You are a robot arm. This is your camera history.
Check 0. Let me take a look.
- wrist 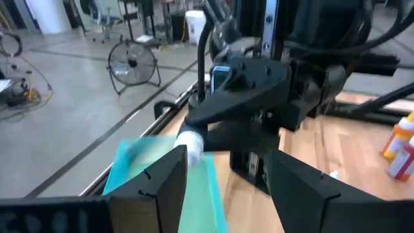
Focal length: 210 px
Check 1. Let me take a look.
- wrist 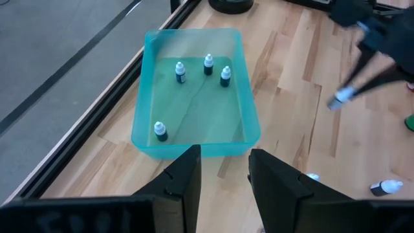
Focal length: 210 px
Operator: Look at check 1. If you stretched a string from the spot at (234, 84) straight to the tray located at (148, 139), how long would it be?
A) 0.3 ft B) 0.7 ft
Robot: B
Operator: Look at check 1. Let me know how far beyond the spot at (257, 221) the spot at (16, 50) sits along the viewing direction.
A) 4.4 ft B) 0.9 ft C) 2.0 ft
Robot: A
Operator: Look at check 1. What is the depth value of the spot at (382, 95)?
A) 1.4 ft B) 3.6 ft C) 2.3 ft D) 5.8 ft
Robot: A
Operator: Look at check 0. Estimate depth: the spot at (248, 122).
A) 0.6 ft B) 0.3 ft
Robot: A
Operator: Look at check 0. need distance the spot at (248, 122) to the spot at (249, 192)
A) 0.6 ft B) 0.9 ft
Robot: B
